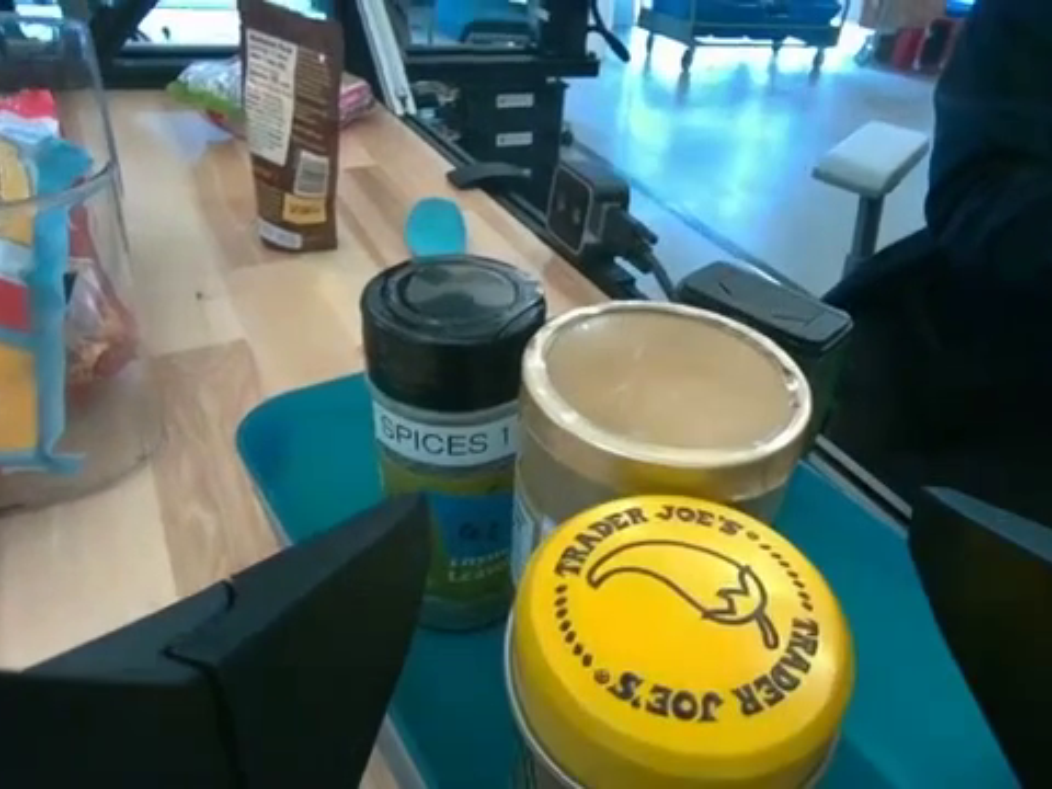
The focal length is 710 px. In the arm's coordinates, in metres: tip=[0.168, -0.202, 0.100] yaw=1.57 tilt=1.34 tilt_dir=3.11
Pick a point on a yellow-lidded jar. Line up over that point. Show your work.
Yellow-lidded jar: at (667, 627)
Spot straight below the gripper: (683, 525)
Gap right in the picture: about -0.004 m
Gap up in the picture: about -0.020 m
Picture right, in the arm's axes = (cos(yaw), sin(yaw)) = (cos(1.57), sin(1.57)) = (0.001, 1.000)
Picture up, in the arm's axes = (-sin(yaw), cos(yaw)) = (-1.000, 0.001)
Move = gap right * picture right + gap up * picture up = -0.004 * (0.001, 1.000) + (-0.020) * (-1.000, 0.001) = (0.020, -0.004) m
New position = tip + move = (0.168, -0.202) + (0.020, -0.004) = (0.188, -0.206) m
Distance to move = sqrt(0.020^2 + (-0.004)^2) = 0.02040 m
Lined up to begin with (within 0.02 m)? 0.02040 >= 0.02, so no
